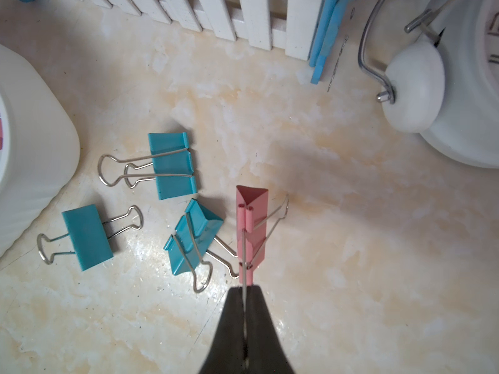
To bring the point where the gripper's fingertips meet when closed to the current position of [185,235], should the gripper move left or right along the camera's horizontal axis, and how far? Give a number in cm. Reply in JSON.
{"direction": "left", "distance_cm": 5.0}

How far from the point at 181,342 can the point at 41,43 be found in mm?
308

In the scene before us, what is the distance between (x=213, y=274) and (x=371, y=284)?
0.128 m

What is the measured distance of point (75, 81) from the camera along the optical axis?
19.9cm

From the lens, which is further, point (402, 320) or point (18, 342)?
point (18, 342)

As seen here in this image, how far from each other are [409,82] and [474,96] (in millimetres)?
31

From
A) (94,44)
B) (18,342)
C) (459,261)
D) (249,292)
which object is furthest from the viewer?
(18,342)

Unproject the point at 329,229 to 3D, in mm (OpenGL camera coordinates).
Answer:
(64, -32, -171)

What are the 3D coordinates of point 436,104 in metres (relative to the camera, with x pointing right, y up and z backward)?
(0.101, 0.042, -0.117)

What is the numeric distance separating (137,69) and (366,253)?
24.8cm

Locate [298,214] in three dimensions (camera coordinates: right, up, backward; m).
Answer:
(0.040, -0.021, -0.174)

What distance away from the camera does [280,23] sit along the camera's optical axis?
0.148 meters

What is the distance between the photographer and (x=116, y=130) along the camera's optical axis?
19.4 centimetres

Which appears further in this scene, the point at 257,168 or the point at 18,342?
the point at 18,342

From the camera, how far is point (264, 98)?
6.87 inches

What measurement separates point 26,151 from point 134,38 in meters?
0.126

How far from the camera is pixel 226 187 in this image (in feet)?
0.596

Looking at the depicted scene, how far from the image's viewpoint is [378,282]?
0.168m

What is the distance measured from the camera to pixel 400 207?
0.537 feet

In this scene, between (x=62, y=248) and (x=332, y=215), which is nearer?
(x=332, y=215)

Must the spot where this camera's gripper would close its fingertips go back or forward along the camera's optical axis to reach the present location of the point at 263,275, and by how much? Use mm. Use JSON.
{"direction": "forward", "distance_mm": 84}

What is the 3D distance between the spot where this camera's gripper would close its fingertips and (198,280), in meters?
0.106

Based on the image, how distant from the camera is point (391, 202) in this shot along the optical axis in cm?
16.4

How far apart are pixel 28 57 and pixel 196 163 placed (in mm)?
209

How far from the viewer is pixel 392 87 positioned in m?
0.136

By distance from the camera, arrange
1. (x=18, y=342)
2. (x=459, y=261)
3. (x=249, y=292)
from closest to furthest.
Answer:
(x=249, y=292), (x=459, y=261), (x=18, y=342)

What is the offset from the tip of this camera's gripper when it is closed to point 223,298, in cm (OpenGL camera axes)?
(-2.0, -4.2, -9.0)
